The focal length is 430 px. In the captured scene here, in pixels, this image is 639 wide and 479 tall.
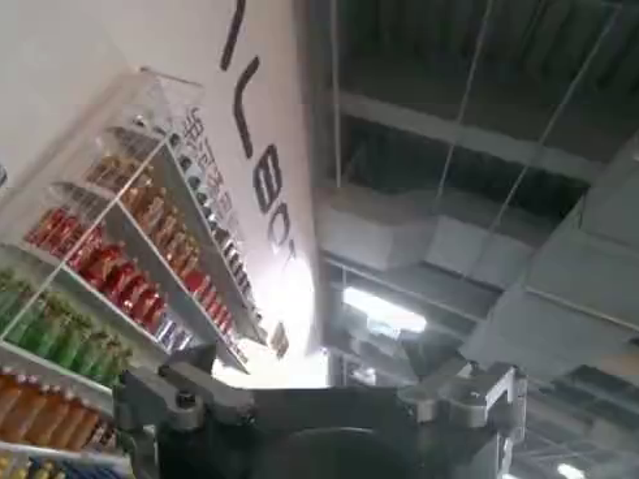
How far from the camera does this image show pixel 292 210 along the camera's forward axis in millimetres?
4549

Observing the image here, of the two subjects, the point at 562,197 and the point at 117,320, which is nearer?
the point at 117,320

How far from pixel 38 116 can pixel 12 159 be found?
0.18 m

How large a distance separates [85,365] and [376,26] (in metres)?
3.55

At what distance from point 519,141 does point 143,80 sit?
2704 millimetres

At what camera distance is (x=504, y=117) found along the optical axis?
134.07 inches

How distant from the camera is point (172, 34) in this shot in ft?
6.68

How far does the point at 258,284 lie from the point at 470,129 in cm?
245.3

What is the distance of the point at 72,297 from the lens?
5.718 ft

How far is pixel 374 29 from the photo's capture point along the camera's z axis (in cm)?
392.8

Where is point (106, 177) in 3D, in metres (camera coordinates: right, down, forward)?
(-0.869, -0.251, 1.702)

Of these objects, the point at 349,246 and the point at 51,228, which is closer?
the point at 51,228

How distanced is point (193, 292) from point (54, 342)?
89.4 cm

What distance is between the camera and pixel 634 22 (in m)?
2.88

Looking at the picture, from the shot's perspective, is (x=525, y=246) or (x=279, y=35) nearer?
(x=279, y=35)

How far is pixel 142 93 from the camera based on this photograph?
6.086ft

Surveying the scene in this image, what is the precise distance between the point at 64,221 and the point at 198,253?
876 mm

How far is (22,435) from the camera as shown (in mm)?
1610

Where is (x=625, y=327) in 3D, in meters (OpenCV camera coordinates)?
(2.884, 0.831, 4.200)

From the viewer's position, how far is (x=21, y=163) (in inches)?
59.57

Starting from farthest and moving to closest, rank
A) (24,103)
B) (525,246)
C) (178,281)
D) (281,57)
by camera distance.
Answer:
1. (525,246)
2. (281,57)
3. (178,281)
4. (24,103)

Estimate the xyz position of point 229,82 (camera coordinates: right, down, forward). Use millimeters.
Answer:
(-558, -966, 2645)

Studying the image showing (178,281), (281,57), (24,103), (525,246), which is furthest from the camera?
(525,246)
